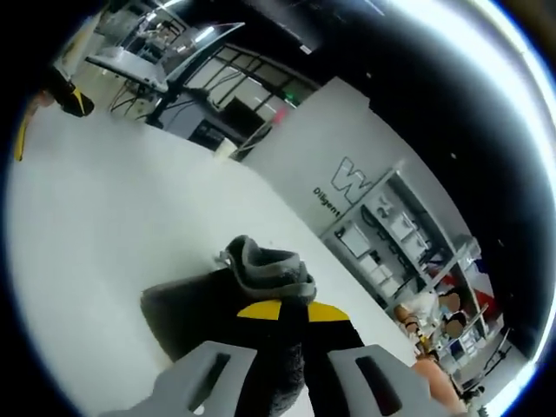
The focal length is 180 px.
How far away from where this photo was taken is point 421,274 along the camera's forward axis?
6.008 ft

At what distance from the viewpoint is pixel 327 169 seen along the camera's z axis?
263.2 centimetres

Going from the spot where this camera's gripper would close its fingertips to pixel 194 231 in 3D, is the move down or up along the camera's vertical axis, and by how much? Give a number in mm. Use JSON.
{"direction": "up", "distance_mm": 31}

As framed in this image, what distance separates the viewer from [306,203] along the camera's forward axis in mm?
2737

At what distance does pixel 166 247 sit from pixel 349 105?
304.3 cm

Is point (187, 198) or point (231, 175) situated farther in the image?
point (231, 175)

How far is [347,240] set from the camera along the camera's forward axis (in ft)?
7.448

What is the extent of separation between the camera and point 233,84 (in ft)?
10.771

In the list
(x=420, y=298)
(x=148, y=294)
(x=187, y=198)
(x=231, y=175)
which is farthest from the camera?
(x=420, y=298)

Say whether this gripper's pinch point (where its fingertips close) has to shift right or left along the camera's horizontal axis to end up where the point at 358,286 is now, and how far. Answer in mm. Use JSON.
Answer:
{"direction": "right", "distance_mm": 381}

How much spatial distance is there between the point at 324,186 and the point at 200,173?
7.732 feet

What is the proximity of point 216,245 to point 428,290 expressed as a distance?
259.6 cm

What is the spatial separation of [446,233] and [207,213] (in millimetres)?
3384

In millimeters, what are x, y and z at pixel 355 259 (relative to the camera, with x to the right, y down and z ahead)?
(849, 538, 2184)

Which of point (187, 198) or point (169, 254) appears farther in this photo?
point (187, 198)

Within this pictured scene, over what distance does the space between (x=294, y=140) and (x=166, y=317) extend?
2.815m

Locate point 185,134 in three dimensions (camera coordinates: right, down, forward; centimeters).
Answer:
(-117.2, -94.0, 170.0)

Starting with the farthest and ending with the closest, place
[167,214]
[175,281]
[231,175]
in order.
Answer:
[231,175], [167,214], [175,281]

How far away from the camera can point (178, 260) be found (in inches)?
8.34

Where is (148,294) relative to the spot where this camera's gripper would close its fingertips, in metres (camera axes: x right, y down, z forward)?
(-0.158, 0.026, 0.012)

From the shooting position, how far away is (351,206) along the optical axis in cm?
259.0

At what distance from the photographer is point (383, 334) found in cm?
61.0

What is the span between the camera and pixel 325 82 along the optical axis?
2.732 m

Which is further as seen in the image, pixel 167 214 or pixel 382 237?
pixel 382 237

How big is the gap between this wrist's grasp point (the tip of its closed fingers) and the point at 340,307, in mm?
469

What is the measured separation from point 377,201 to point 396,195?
2.126 ft

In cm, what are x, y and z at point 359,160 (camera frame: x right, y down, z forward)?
(105.5, -84.6, 252.4)
